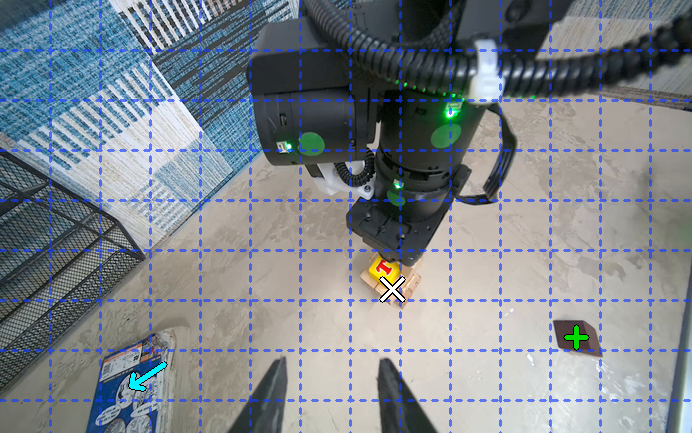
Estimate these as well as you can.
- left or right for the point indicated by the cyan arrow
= left
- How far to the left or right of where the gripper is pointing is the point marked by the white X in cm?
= 7.8 right
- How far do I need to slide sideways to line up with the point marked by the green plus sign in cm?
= 28.1 right
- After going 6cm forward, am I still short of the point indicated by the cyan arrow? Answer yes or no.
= yes
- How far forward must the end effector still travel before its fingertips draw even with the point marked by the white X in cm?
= 16.7
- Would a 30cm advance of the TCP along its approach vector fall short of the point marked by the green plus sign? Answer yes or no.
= no
